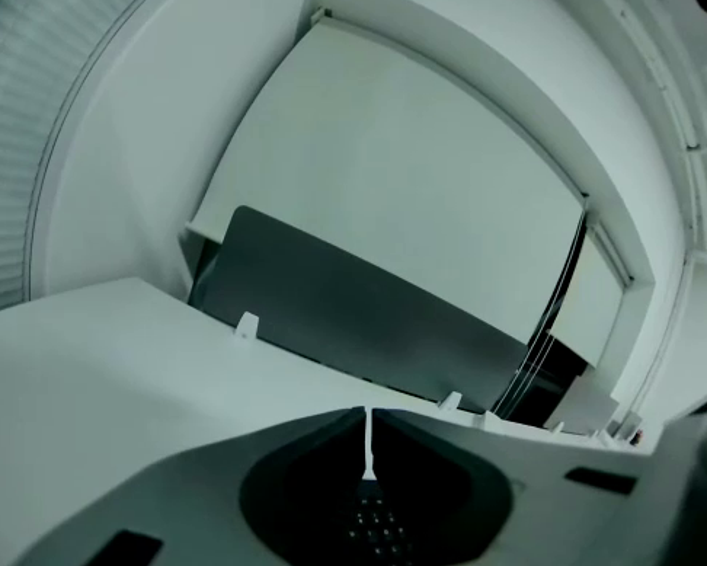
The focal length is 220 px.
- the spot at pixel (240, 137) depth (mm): 543
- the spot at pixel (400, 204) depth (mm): 603
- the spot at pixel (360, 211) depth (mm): 598
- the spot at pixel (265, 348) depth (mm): 440
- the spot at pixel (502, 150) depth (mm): 600
